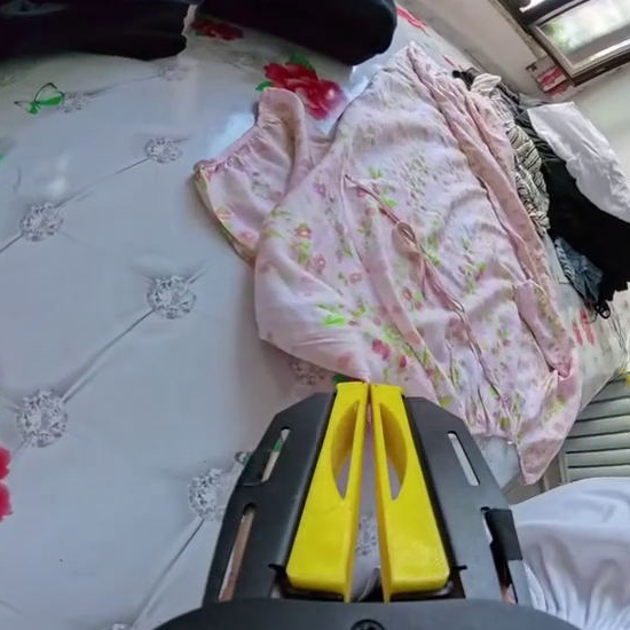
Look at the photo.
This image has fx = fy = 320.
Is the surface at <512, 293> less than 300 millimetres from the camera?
Nope
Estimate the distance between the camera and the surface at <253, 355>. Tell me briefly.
Looks like 283 millimetres.
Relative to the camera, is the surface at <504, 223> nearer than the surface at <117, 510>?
Nope
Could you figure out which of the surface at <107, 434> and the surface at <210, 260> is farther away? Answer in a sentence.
The surface at <210, 260>, it's more distant.
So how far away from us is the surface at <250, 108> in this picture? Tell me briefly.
Somewhere near 404 millimetres.
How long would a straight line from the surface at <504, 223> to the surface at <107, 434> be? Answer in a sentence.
I'd say 804 millimetres.
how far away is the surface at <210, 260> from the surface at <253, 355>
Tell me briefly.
Somewhere around 98 millimetres.
